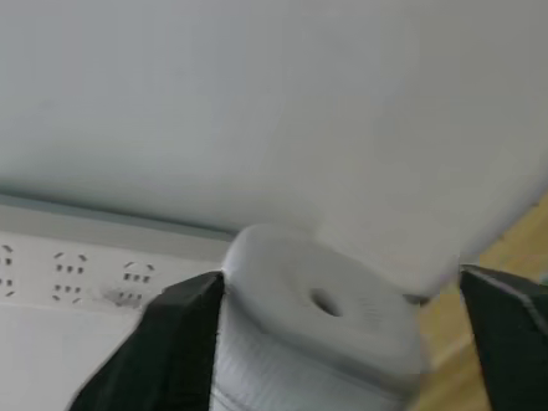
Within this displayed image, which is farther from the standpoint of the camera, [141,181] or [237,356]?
[141,181]

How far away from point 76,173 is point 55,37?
0.289 ft

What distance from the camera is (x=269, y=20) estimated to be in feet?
0.773

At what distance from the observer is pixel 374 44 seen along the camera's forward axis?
0.810 feet

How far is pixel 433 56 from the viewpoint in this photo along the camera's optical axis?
253 mm

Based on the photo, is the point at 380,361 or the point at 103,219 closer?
the point at 380,361

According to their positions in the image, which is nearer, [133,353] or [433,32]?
[133,353]

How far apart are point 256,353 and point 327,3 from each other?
0.184 m

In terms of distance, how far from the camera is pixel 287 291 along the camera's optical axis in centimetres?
11.1

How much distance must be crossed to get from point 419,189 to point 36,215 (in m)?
0.239

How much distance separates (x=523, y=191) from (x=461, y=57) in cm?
12.9

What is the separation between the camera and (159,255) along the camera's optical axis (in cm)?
31.4

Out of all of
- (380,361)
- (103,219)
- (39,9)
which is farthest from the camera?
(103,219)

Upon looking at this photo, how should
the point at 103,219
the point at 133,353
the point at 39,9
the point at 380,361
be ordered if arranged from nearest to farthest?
the point at 133,353 < the point at 380,361 < the point at 39,9 < the point at 103,219

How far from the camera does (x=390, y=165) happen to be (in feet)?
1.013

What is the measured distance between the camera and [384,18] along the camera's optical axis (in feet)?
0.777

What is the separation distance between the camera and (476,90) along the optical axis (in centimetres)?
27.0

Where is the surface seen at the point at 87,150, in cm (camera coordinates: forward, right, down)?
(28.8, -10.8, -3.1)

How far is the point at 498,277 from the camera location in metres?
0.089

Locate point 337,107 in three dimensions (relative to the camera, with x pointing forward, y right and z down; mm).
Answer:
(274, 36, -54)

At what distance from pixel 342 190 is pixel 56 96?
0.581 feet

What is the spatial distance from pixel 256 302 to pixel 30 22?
19.7 centimetres

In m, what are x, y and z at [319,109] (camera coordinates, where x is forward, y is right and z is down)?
(0.274, 0.026, -0.053)
